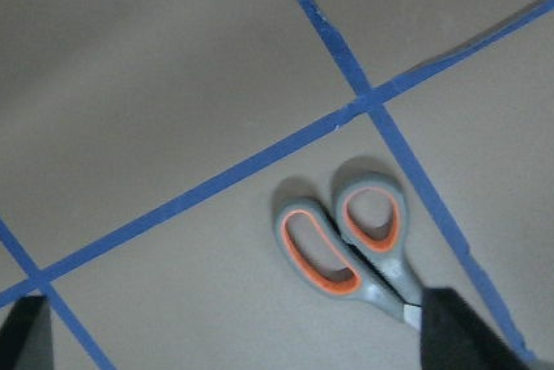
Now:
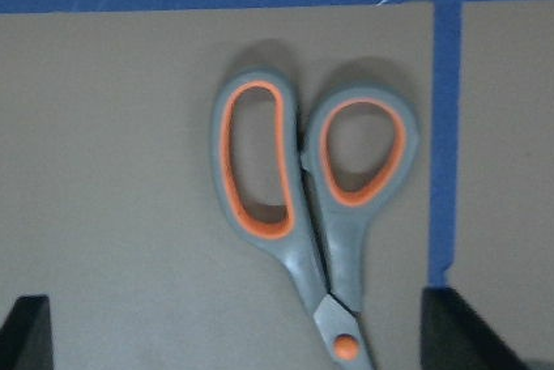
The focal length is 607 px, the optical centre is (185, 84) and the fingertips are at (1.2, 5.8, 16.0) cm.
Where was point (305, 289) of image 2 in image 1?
[389, 307]
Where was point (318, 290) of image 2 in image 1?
[397, 305]
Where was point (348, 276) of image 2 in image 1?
[410, 287]
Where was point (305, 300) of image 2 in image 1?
[393, 314]
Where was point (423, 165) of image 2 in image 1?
[416, 202]
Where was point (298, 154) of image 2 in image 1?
[339, 237]
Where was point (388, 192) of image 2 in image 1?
[403, 230]
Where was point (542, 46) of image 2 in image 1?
[443, 103]
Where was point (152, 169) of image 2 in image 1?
[259, 285]
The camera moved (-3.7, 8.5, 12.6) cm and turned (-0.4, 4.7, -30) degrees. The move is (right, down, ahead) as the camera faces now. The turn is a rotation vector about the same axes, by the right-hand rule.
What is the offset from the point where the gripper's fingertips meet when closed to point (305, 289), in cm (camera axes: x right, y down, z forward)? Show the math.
Match in image 1: (389, 307)
Lens distortion: small
Without the rotation = (389, 307) rotated by (0.4, -4.7, 30) degrees = (203, 357)
Shift in x = 203 - 305 = -102 px
Pixels from centre = 203 - 185 = 18 px
Depth = (focal length * move right - pixels from centre * move ahead) / shift = (607 * (-3.7) - 18 * 12.6) / (-102) = (-2245.9 - 226.8) / (-102) = -2472.7 / (-102) = 24.2 cm
Right of the camera = (x - centre x) * depth / focal length = (305 - 185) * 24.2 / 607 = 4.8 cm
Down from the camera = (y - centre y) * depth / focal length = (289 - 84) * 24.2 / 607 = 8.2 cm
Offset = (right, down, depth) - fingertips = (4.8, 8.2, 24.2) - (1.2, 5.8, 16.0) = (3.6, 2.4, 8.2) cm
Between the fingers? no
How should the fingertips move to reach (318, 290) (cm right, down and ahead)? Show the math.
Match in image 1: (397, 305)
Lens distortion: small
Without the rotation = (397, 305) rotated by (0.4, -4.7, 30) degrees = (211, 359)
Shift in x = 211 - 318 = -107 px
Pixels from centre = 211 - 185 = 26 px
Depth = (focal length * move right - pixels from centre * move ahead) / shift = (607 * (-3.7) - 26 * 12.6) / (-107) = (-2245.9 - 327.6) / (-107) = -2573.5 / (-107) = 24.1 cm
Right of the camera = (x - centre x) * depth / focal length = (318 - 185) * 24.1 / 607 = 5.3 cm
Down from the camera = (y - centre y) * depth / focal length = (290 - 84) * 24.1 / 607 = 8.2 cm
Offset = (right, down, depth) - fingertips = (5.3, 8.2, 24.1) - (1.2, 5.8, 16.0) = (4.1, 2.4, 8.1) cm
Between the fingers? no
